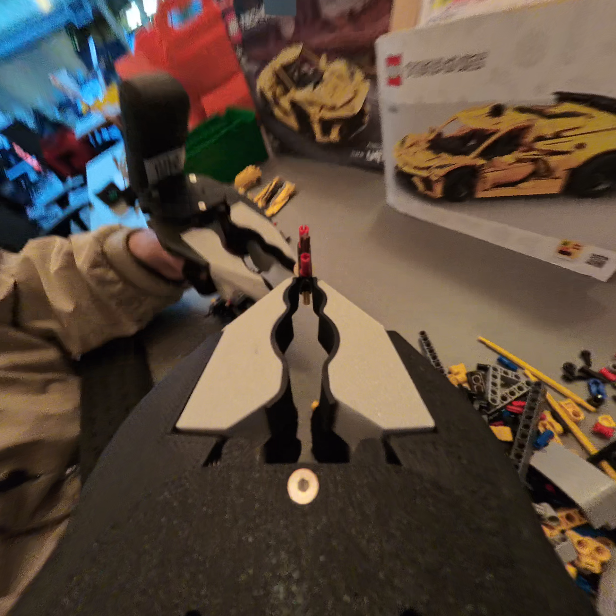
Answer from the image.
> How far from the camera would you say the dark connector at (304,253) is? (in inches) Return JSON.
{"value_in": 5.2}
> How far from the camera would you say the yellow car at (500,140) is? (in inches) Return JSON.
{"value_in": 9.4}
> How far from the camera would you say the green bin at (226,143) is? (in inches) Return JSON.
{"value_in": 23.8}
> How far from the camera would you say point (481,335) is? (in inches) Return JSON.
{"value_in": 9.9}
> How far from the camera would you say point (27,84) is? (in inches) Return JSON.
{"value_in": 165.8}
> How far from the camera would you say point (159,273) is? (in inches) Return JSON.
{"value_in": 12.7}
